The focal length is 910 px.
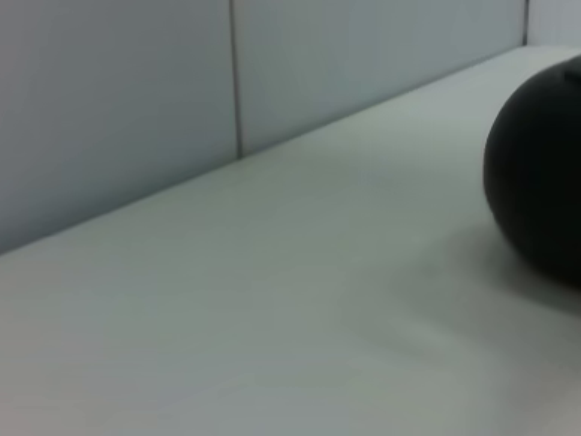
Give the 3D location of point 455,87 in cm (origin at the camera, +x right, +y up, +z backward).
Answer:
(13.2, 10.4, -74.0)

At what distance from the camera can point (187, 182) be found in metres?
0.556

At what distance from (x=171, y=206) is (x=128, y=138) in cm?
4.6

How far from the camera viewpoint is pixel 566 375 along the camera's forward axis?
0.331 meters

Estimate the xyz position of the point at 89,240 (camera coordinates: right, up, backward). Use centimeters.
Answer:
(-10.5, -1.2, -47.3)

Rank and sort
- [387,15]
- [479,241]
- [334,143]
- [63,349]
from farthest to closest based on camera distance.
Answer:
[387,15] > [334,143] > [479,241] > [63,349]

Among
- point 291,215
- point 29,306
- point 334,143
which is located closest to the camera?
point 29,306

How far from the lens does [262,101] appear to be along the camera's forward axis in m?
0.598

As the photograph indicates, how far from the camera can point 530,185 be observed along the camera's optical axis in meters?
0.375

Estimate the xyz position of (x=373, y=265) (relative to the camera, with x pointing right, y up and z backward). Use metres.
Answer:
(0.039, -0.022, -0.426)

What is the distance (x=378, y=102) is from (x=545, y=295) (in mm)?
339

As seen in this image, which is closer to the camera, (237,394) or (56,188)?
(237,394)

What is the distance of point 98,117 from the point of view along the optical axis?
496mm

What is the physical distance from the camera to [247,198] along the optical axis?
521 millimetres

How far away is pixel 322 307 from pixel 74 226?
0.170 meters

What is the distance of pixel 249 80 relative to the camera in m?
0.583

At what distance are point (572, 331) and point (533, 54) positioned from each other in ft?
1.722

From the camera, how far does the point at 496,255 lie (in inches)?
16.95

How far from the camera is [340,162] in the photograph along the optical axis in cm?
57.5

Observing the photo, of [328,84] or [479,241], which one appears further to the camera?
[328,84]

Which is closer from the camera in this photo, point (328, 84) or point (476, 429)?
point (476, 429)

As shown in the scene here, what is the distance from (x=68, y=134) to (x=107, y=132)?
26 millimetres

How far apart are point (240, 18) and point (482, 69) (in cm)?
29.9
